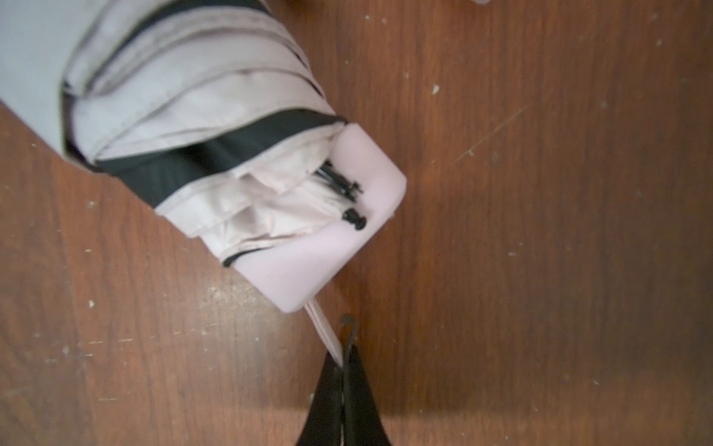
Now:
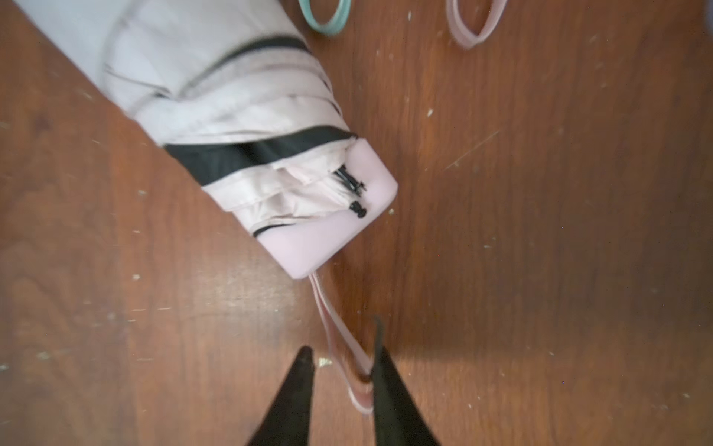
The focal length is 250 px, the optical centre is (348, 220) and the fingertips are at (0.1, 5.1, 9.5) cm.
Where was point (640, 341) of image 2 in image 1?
[707, 367]
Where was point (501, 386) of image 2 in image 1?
[533, 423]
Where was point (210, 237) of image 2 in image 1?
[173, 255]
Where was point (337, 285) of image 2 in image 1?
[328, 308]
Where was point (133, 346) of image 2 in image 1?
[93, 384]
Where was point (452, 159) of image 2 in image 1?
[466, 146]
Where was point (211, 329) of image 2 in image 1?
[182, 363]
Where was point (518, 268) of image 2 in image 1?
[553, 278]
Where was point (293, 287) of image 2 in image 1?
[276, 310]
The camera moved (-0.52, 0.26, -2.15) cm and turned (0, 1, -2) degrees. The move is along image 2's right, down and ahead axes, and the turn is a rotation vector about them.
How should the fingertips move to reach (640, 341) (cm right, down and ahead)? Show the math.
In image 1: (707, 367)
Lens distortion: small
Corrected for the turn = (707, 367) rotated by (0, -1, 2) degrees = (689, 376)
Parallax in x = 689 - 640 = 49 px
Pixels from centre = 689 - 348 = 341 px
Depth = (focal length × move right - pixels from centre × move ahead) / parallax = (250 × (-0.52) - 341 × (-2.15)) / 49 = (-130 - (-733.15)) / 49 = 603.15 / 49 = 12.3 cm
Right of the camera ≈ 14.4 cm
Down from the camera ≈ 5.6 cm
Offset = (right, down, depth) - fingertips = (14.4, 5.6, 12.3) - (0.1, 5.1, 9.5) = (14.3, 0.5, 2.8) cm
Between the fingers? no
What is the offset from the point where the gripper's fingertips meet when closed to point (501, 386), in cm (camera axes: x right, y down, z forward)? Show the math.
In image 1: (533, 423)
Lens distortion: small
Corrected for the turn = (533, 423) rotated by (0, -1, 2) degrees = (519, 427)
Parallax in y = 427 - 386 = 41 px
Pixels from centre = 427 - 220 = 207 px
Depth = (focal length × move down - pixels from centre × move ahead) / parallax = (250 × 0.26 - 207 × (-2.15)) / 41 = (65 - (-445.05)) / 41 = 510.05 / 41 = 12.4 cm
Right of the camera ≈ 7.6 cm
Down from the camera ≈ 7.7 cm
Offset = (right, down, depth) - fingertips = (7.6, 7.7, 12.4) - (0.1, 5.1, 9.5) = (7.5, 2.6, 2.9) cm
Between the fingers? no
